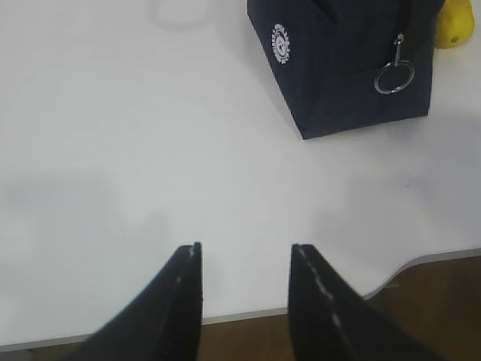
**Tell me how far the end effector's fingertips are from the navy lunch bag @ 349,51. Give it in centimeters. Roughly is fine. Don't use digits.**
twenty-three centimetres

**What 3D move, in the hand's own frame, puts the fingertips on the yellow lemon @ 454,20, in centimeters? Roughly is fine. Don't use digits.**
right twenty centimetres, up six centimetres, forward thirty-three centimetres

